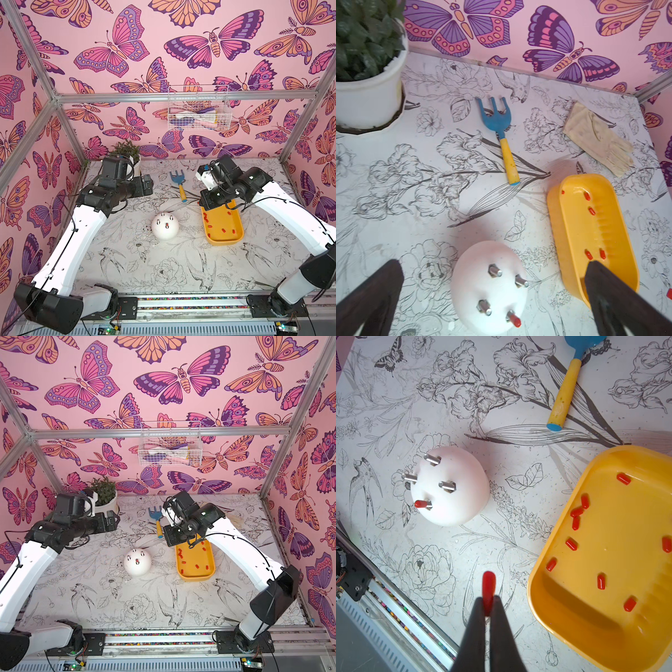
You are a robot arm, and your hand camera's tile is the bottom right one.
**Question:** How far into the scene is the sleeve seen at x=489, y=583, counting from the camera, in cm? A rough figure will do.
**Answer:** 10 cm

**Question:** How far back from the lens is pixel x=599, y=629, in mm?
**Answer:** 303 mm

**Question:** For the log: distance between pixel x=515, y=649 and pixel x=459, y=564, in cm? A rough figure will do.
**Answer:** 31 cm

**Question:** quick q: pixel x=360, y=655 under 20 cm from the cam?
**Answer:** nope

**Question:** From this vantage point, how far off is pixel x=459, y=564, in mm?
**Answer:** 356 mm

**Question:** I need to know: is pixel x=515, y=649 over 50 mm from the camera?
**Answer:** yep

